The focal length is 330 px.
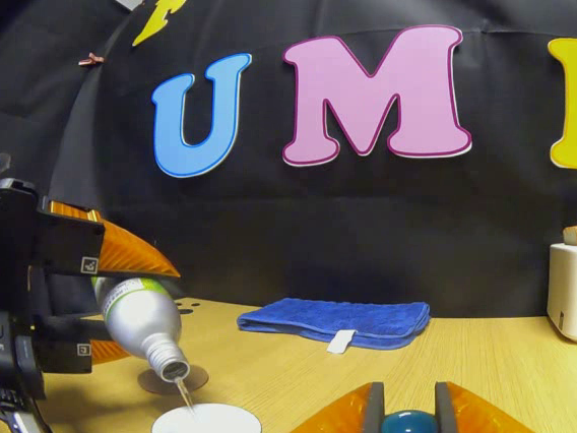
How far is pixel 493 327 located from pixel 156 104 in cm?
100.3

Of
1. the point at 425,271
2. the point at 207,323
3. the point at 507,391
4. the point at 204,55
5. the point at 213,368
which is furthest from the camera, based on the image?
the point at 204,55

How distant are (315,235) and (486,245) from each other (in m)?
0.343

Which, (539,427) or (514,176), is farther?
(514,176)

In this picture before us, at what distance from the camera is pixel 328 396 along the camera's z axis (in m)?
0.303

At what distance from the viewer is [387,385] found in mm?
312

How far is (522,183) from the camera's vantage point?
459 mm

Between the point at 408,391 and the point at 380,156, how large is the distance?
45.8cm

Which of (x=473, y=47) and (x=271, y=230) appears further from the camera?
(x=271, y=230)

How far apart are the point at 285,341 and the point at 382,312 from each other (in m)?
0.191

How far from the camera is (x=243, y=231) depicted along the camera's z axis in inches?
29.77

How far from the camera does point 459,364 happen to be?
0.335 metres

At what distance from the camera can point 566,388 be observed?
0.640ft

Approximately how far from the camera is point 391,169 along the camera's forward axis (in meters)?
0.575

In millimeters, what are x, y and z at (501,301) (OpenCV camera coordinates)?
(400, 187, 505)

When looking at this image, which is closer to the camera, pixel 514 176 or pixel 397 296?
pixel 514 176

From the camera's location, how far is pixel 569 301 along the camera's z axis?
1.037 ft

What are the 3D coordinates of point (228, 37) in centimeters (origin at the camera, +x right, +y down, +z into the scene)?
(-20.2, -50.8, 71.6)

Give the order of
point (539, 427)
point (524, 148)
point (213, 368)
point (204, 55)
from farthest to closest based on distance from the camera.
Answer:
point (204, 55) > point (524, 148) > point (213, 368) > point (539, 427)

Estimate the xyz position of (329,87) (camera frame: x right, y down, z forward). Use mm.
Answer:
(63, -290, 604)

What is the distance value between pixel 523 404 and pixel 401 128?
20.80 inches

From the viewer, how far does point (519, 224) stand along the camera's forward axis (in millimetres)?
473

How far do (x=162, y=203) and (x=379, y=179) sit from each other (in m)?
0.592
